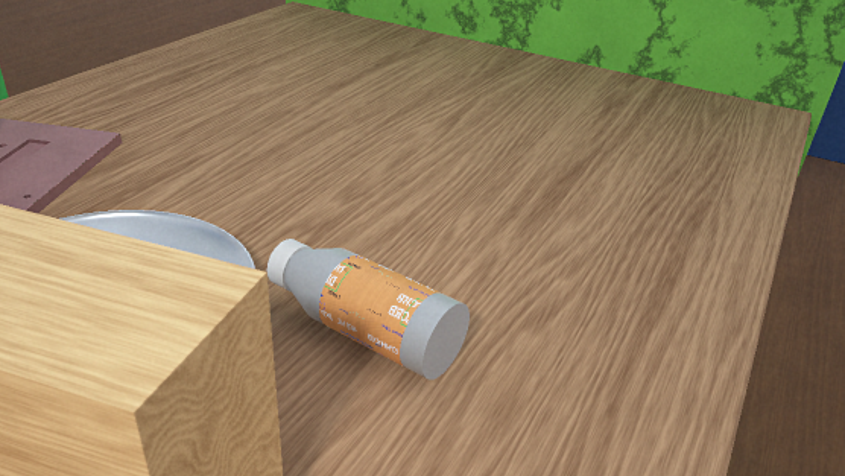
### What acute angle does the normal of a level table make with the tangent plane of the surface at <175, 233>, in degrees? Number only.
70

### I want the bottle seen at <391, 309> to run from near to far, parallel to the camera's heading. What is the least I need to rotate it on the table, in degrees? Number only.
57

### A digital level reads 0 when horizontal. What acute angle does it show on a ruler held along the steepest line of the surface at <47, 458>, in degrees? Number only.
90

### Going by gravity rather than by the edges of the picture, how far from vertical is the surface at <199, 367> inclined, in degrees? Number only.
0

